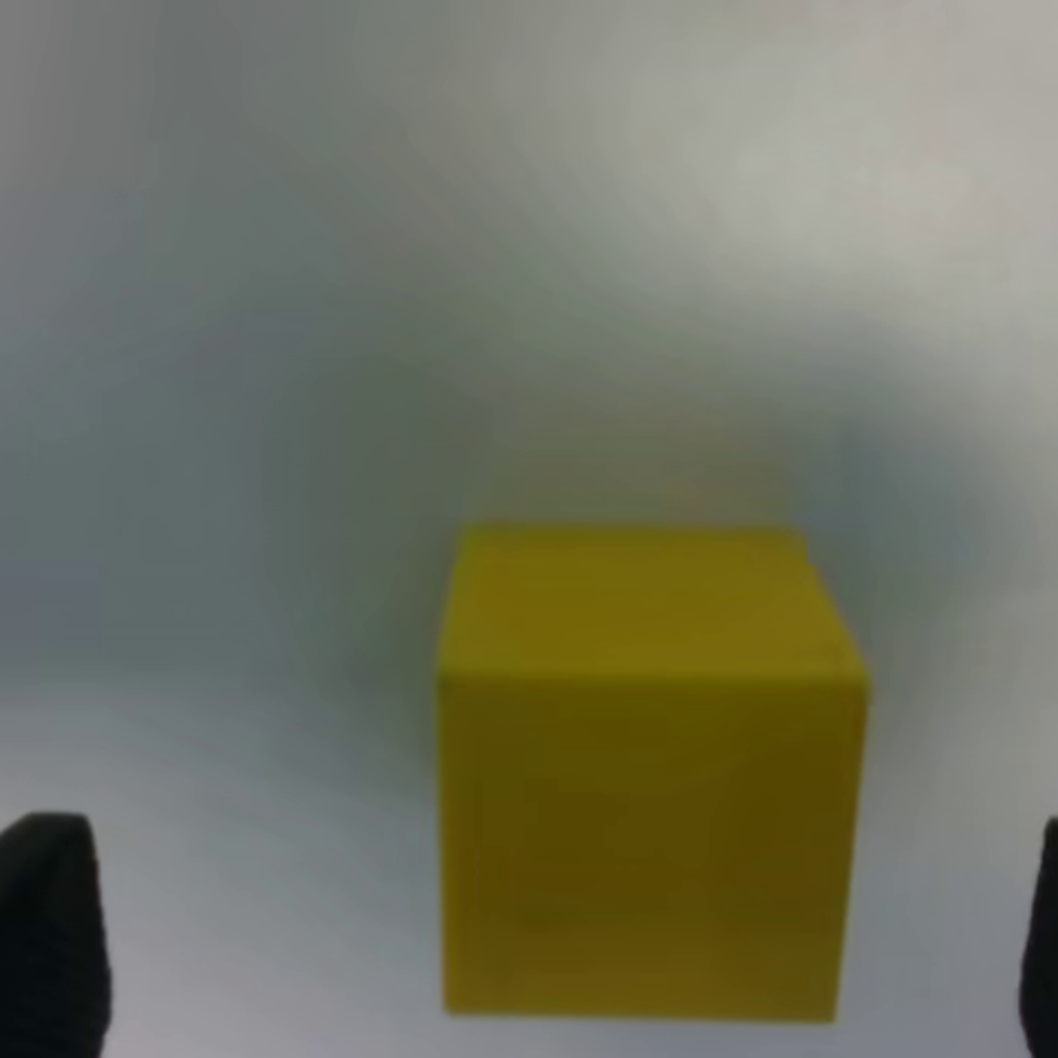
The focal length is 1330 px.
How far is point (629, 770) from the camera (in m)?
0.121
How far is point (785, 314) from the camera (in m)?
0.142
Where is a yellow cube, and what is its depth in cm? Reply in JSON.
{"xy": [653, 699], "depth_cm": 11.9}
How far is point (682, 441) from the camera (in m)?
0.148
